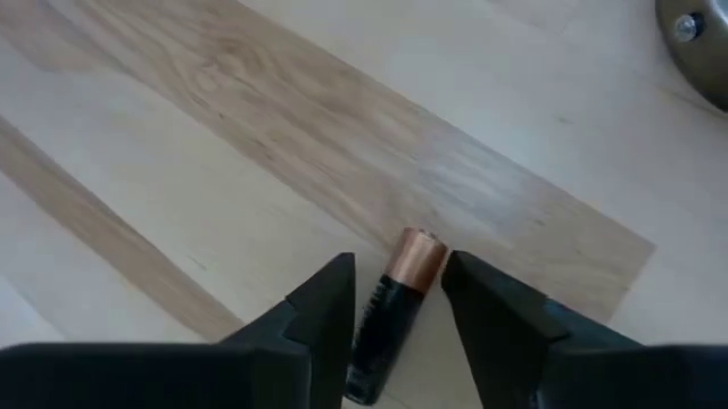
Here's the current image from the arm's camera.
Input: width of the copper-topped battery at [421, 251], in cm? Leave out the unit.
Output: 1.3
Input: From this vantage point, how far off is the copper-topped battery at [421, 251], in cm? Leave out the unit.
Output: 9.6
